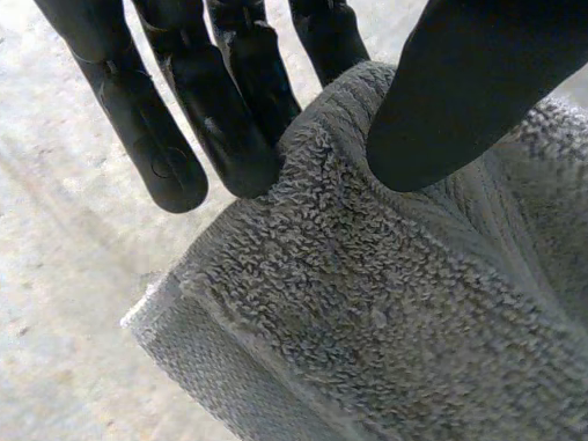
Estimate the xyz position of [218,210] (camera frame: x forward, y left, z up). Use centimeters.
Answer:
(77.8, 12.9, 1.8)

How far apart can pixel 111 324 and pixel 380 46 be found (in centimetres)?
79.7

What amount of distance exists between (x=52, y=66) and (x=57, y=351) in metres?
0.456

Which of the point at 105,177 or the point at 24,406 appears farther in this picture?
the point at 105,177

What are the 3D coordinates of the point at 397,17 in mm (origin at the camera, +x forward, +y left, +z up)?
(1068, -249, 488)

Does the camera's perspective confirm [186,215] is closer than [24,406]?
No

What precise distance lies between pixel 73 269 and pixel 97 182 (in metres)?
0.141

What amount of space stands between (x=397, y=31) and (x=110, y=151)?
2.329 feet

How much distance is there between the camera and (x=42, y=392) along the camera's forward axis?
61.2 cm

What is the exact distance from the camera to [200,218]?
762 millimetres

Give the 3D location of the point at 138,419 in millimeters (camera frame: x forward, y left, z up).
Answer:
(642, 217, -277)

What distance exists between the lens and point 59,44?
752mm

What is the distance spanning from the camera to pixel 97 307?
2.187 ft

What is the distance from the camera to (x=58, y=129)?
72.0cm

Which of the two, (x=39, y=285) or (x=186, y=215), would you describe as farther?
(x=186, y=215)

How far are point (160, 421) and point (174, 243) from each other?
0.855 feet

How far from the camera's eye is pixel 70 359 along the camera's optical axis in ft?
2.083

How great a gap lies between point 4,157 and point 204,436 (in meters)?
0.509

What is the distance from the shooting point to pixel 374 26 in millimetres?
1030

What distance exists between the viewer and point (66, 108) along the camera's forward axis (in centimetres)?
73.4

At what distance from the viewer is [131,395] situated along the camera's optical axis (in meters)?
0.649
